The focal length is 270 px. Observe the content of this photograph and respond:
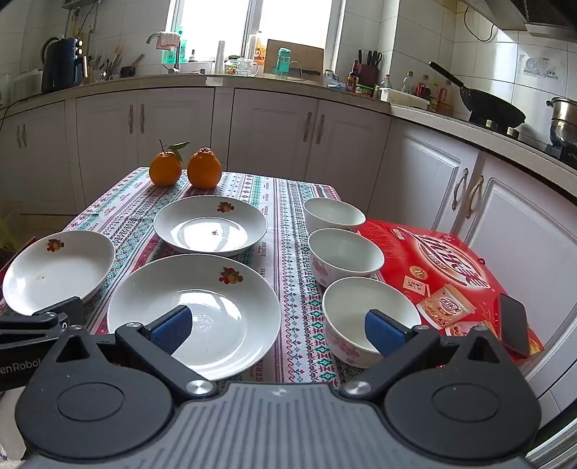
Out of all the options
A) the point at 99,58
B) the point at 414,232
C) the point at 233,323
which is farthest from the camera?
the point at 99,58

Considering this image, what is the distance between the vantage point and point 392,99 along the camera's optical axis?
1.085 meters

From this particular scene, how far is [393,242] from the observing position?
1.741 ft

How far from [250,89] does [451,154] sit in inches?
33.65

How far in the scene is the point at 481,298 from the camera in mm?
408

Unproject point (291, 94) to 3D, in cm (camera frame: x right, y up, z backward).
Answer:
(5.4, 67.9, -105.7)

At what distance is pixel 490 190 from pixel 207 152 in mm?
770

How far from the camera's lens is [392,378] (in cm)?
5.9

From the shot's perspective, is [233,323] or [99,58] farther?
[99,58]

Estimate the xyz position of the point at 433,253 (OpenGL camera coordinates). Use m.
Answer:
(0.336, -0.014, -0.518)

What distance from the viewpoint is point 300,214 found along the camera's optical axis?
1.818 feet

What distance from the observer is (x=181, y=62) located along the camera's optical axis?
50.28 inches

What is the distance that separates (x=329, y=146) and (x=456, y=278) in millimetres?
936

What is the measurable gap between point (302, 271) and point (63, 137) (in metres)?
1.462

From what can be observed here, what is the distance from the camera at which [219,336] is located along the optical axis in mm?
265

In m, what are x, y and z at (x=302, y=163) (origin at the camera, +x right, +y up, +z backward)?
(0.112, 0.404, -1.247)

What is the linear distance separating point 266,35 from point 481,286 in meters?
1.747

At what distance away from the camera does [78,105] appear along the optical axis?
0.921m

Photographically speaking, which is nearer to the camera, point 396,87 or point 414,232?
point 414,232

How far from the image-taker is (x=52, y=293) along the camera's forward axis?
10.13 inches

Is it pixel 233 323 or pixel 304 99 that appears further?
pixel 304 99

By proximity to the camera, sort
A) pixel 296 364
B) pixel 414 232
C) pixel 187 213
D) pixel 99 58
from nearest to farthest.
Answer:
pixel 296 364
pixel 187 213
pixel 414 232
pixel 99 58

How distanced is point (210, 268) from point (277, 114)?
3.270 ft
